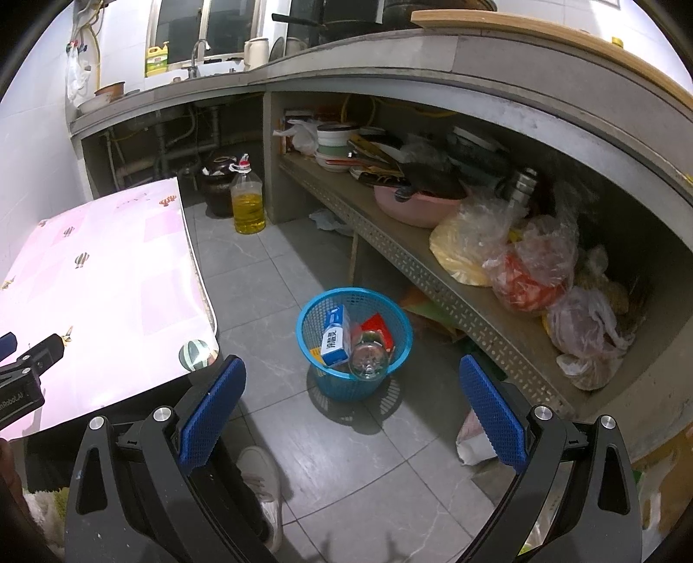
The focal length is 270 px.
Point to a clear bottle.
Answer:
(368,361)

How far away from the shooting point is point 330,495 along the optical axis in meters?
0.46

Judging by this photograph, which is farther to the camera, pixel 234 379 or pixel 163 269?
pixel 163 269

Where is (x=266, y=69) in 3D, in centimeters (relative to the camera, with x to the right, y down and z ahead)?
(-32.2, -78.6, 69.3)

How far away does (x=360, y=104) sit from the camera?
1065 millimetres

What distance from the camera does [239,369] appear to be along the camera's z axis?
10.1 cm

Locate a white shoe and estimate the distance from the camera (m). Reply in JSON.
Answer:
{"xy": [259, 476], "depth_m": 0.428}

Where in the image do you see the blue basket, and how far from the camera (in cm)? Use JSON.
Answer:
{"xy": [312, 318], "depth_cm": 62.9}

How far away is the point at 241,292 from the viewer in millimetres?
920

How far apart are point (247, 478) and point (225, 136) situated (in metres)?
1.66

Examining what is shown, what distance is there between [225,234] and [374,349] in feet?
3.51

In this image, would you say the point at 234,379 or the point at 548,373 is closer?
the point at 234,379

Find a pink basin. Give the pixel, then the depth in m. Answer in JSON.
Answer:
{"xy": [415, 208], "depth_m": 0.567}

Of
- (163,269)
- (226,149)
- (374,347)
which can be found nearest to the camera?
(163,269)

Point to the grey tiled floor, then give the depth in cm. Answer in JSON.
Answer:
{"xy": [277, 277], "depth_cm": 100.2}

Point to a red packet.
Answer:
(379,326)

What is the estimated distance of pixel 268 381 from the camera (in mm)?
674

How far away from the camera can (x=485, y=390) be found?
87mm

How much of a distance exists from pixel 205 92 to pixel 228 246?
784 millimetres

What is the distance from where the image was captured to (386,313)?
0.66 meters

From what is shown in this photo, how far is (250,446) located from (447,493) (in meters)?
0.48

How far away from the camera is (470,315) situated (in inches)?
17.29

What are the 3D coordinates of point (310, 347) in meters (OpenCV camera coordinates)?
(-0.106, 0.146, 0.616)
